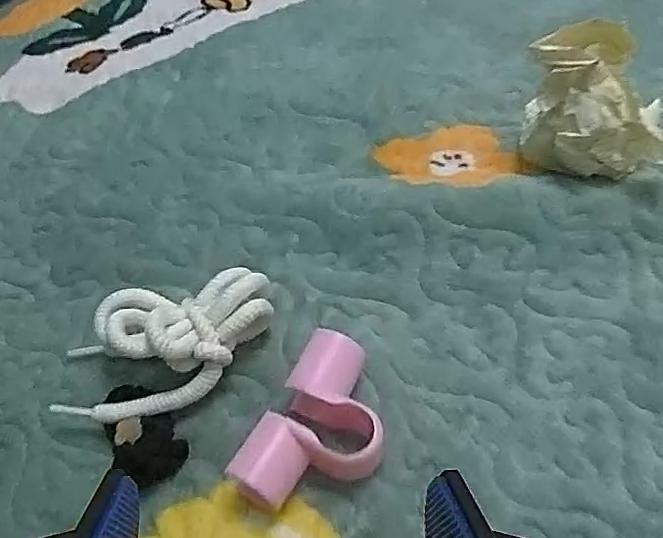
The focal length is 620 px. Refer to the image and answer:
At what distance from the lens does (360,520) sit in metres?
0.205

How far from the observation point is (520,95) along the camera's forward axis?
0.350 metres

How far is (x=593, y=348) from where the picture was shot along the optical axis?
23.7cm

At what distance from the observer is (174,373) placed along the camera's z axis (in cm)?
25.4

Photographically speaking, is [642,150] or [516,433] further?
[642,150]

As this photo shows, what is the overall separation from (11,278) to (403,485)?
23.6 cm

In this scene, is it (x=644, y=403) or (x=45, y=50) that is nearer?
(x=644, y=403)

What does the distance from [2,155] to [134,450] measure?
26.7 centimetres

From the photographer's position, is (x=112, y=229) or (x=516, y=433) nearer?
(x=516, y=433)

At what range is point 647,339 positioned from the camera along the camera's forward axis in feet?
0.769

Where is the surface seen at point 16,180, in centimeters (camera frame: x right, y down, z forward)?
(-20.1, -6.1, 36.1)

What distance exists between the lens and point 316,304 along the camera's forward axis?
0.269m

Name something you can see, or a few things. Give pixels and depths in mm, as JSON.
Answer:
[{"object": "crumpled yellow wrapper", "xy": [592, 113], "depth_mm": 261}]

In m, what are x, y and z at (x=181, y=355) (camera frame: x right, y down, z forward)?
(-0.057, 0.033, 0.230)

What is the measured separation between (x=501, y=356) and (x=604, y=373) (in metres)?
0.044

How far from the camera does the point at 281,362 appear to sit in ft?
0.827

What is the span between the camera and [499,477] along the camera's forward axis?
208 mm

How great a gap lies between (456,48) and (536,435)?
0.886 feet
